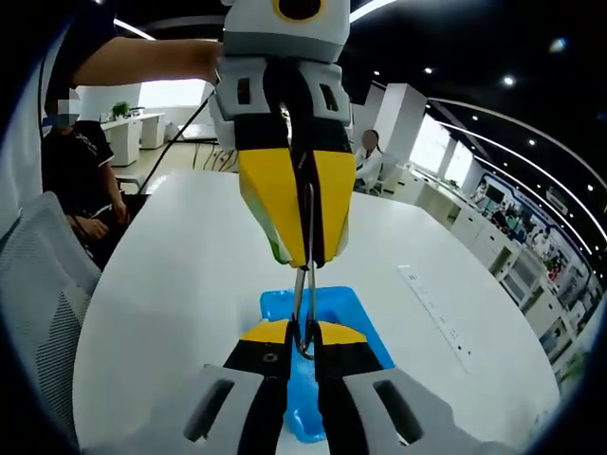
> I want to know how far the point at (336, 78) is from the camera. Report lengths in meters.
0.101 m.
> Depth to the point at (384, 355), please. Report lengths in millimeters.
180 mm.
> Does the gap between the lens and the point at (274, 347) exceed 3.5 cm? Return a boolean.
True
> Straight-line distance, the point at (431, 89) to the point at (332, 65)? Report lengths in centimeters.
461.6 cm.
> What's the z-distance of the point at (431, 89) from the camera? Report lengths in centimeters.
270.8 cm.
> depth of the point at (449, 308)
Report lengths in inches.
13.5 in.
